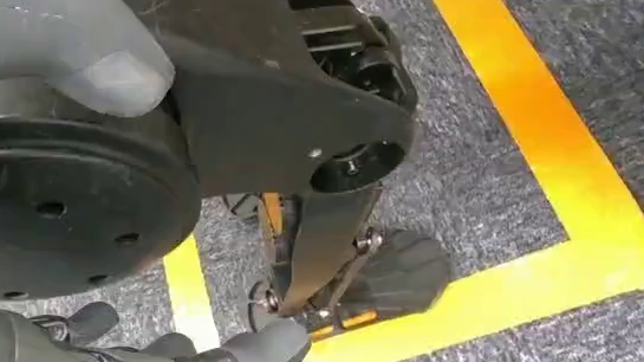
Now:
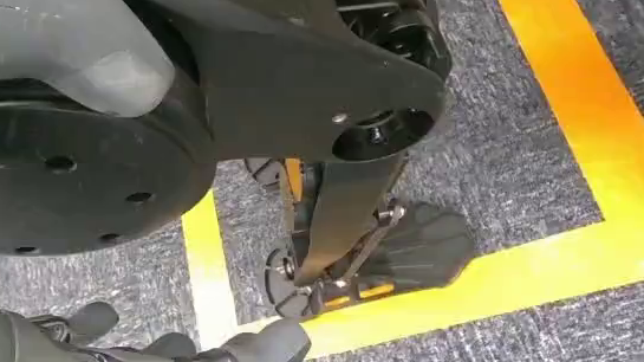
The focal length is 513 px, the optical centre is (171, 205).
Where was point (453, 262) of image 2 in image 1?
[431, 286]
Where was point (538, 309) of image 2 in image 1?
[516, 329]
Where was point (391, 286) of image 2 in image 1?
[374, 314]
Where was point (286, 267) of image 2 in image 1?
[269, 300]
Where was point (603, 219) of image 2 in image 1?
[568, 238]
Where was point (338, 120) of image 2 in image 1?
[314, 154]
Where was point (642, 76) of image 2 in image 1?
[591, 102]
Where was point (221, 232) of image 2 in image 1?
[202, 267]
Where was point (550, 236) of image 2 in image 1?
[521, 257]
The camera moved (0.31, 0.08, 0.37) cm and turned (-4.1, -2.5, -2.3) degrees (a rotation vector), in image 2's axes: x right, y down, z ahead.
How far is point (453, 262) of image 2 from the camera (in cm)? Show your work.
Same point in image 1: (431, 286)
Lens distortion: small
With the camera's turn undone = (431, 286) rotated by (4.1, 2.5, 2.3) degrees = (454, 261)
Disparity in x = 454 - 453 = 1 px, too small to triangulate
Depth ≈ 57.5 cm
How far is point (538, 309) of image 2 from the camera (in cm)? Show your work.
Same point in image 1: (516, 329)
Lens distortion: small
With the camera's turn undone = (516, 329) rotated by (4.1, 2.5, 2.3) degrees = (539, 308)
Disparity in x = 539 - 538 = 1 px, too small to triangulate
Depth ≈ 52.7 cm
